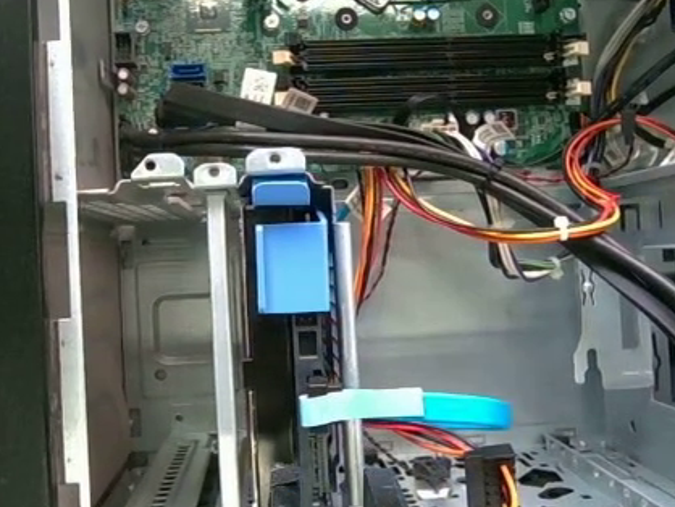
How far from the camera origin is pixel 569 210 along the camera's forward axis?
266mm

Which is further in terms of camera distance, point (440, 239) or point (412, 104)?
point (440, 239)

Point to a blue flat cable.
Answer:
(427, 409)

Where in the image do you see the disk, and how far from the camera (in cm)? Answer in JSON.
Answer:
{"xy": [272, 412], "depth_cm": 19.0}

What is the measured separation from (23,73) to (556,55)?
0.27m

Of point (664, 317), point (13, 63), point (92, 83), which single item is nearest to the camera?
point (13, 63)

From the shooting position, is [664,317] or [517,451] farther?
[517,451]

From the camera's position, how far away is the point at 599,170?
1.083 feet

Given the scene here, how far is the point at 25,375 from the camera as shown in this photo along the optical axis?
0.16 metres

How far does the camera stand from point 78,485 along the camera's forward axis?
0.17 metres

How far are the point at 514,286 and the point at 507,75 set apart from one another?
0.373ft

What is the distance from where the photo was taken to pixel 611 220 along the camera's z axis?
260 mm

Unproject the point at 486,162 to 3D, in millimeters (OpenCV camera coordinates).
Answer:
(67, -41, 292)

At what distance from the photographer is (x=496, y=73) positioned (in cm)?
33.8

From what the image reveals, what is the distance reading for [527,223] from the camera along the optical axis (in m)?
0.29

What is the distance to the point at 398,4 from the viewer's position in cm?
33.6

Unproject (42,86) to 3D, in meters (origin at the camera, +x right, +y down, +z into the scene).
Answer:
(-0.081, -0.046, 0.169)

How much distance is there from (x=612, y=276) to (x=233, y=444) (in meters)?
0.16

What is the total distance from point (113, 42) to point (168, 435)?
20.4cm
